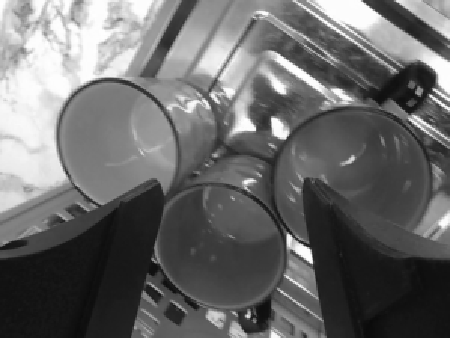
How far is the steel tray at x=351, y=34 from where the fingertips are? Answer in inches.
6.3 inches
